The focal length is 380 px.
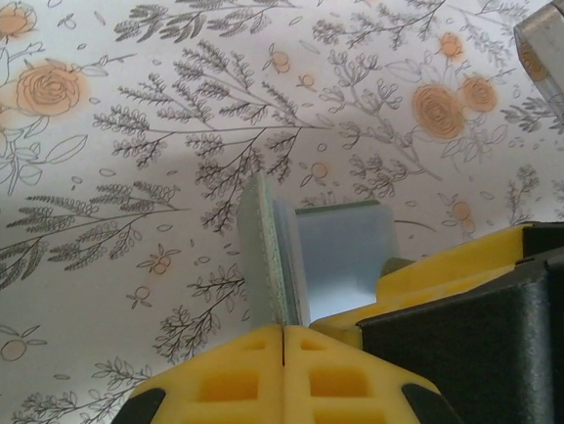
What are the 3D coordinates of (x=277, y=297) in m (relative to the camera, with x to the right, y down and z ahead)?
(-0.001, 0.022, 0.100)

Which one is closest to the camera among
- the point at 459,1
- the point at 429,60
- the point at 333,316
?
the point at 333,316

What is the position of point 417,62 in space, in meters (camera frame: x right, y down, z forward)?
(0.089, -0.098, 0.249)

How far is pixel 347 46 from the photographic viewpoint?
0.234 m

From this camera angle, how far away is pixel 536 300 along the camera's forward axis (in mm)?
67

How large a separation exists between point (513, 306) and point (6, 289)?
177 millimetres

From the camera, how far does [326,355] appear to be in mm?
75

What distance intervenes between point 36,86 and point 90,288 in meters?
0.098

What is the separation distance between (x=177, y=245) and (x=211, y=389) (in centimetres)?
11.3

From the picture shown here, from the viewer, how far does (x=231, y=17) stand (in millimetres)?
214

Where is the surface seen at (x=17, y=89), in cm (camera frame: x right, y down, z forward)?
(-12.2, -5.6, 17.1)

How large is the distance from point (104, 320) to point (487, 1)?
332mm

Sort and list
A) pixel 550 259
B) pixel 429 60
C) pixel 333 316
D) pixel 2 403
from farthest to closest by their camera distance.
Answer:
pixel 429 60 → pixel 2 403 → pixel 333 316 → pixel 550 259

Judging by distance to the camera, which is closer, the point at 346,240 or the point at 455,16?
the point at 346,240

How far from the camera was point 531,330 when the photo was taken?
6.7cm

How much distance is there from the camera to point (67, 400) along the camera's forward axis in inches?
5.96

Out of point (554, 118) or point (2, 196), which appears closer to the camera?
point (2, 196)

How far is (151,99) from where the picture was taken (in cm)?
18.9

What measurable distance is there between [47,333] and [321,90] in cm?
18.2

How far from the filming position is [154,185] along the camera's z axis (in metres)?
0.180

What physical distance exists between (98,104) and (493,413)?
19.1cm

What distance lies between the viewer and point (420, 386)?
6.4 centimetres

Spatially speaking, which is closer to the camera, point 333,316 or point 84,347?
point 333,316
